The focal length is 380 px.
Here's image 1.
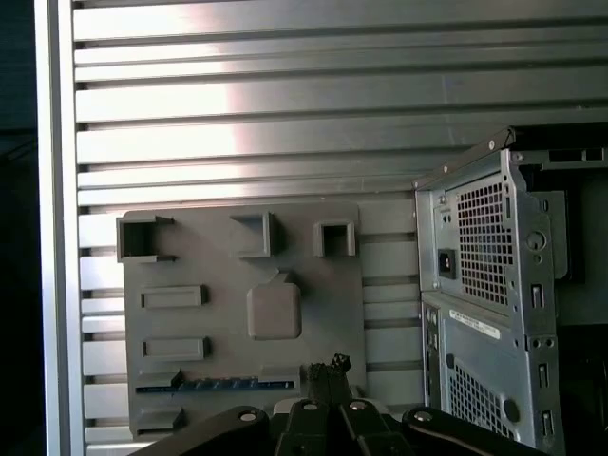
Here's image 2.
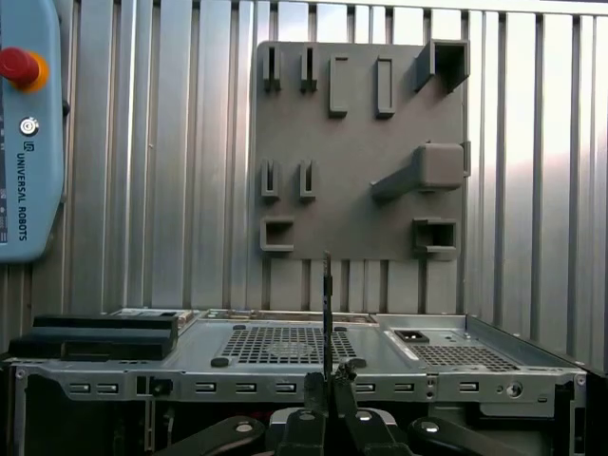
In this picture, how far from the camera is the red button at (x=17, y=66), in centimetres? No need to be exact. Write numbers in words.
thirty-two centimetres
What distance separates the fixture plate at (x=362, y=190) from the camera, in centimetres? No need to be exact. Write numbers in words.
thirty-eight centimetres
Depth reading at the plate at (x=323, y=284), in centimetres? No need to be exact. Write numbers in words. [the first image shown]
thirty-five centimetres
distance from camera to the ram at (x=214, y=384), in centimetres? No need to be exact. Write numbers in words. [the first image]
thirty-three centimetres
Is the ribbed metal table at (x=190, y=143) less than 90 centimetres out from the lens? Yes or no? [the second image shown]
yes
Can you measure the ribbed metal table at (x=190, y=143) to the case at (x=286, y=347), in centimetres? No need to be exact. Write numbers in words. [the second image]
twenty-three centimetres
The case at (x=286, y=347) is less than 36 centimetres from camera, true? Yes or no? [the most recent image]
yes
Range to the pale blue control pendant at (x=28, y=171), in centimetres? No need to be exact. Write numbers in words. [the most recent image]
thirty-three centimetres
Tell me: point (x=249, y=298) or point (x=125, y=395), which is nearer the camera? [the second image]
point (x=125, y=395)
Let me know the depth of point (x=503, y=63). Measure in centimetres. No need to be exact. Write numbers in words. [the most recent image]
thirty-nine centimetres
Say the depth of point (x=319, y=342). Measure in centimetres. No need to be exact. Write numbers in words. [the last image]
twenty-seven centimetres
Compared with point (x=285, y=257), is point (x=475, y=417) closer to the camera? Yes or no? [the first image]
yes
